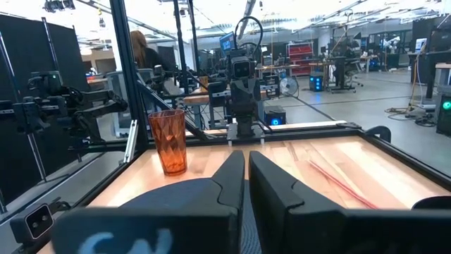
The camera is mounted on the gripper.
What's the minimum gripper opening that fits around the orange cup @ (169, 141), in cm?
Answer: 7.9 centimetres
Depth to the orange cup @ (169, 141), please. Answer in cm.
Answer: 57.5 centimetres
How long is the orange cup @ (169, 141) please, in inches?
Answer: 6.9 inches
